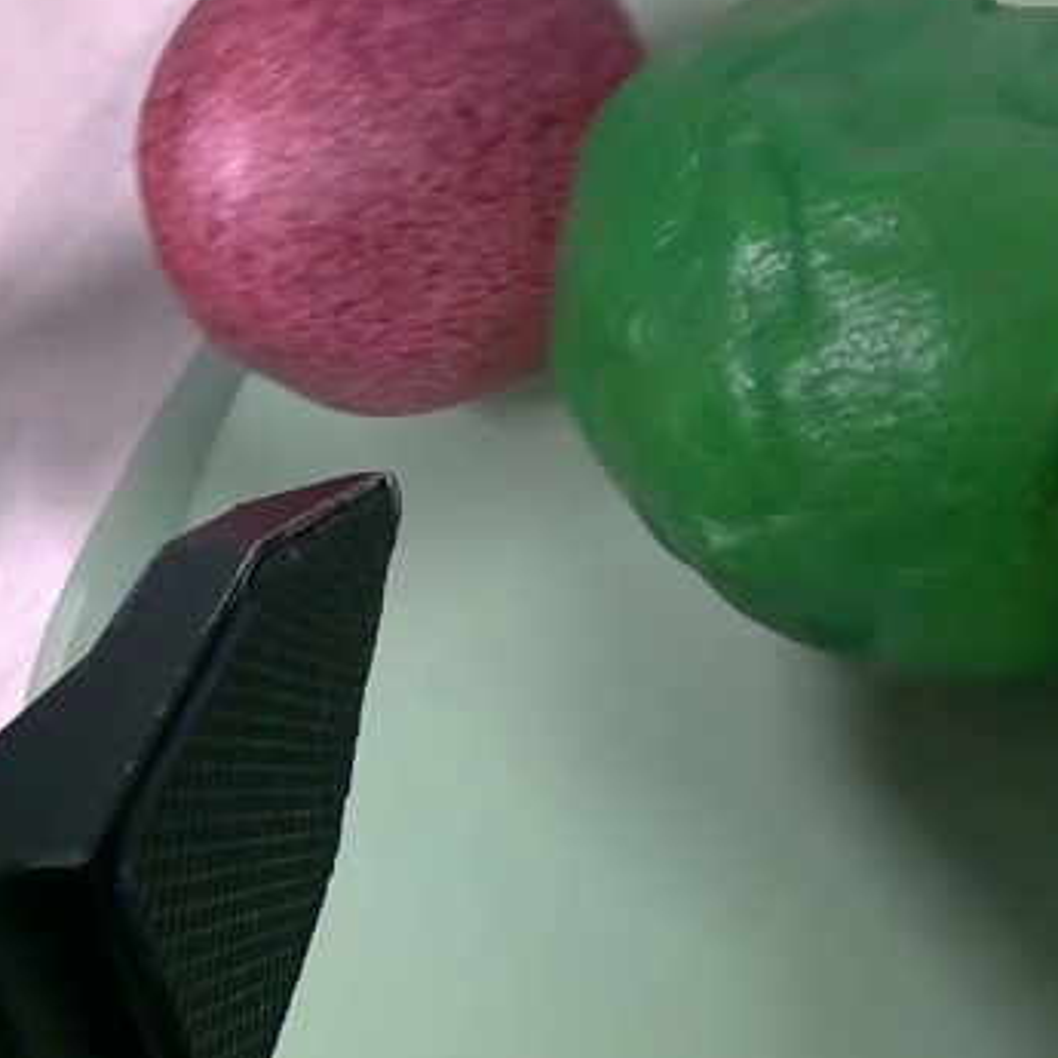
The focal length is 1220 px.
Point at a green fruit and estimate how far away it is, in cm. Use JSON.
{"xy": [943, 311], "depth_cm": 7.5}
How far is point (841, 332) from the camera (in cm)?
7.8
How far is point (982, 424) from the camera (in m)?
0.075
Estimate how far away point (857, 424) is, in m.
0.078
